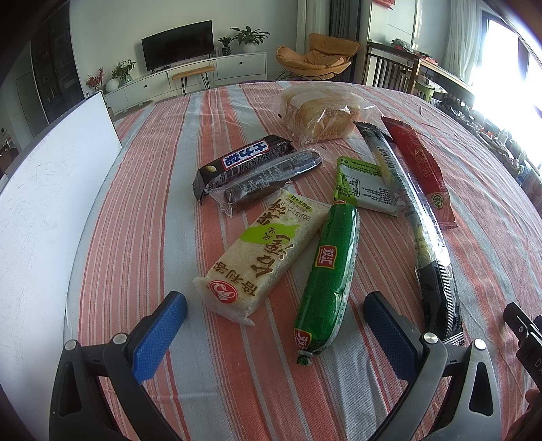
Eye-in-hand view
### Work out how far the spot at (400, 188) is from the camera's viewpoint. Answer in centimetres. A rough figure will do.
About 14 centimetres.

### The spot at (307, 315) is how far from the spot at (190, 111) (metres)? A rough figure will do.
About 0.35 metres.

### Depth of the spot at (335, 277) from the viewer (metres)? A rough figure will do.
About 0.10 metres.

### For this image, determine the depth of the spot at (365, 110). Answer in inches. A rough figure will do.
About 7 inches.

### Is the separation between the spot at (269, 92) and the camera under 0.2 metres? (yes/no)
No.

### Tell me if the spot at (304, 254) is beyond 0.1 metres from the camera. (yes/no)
Yes.

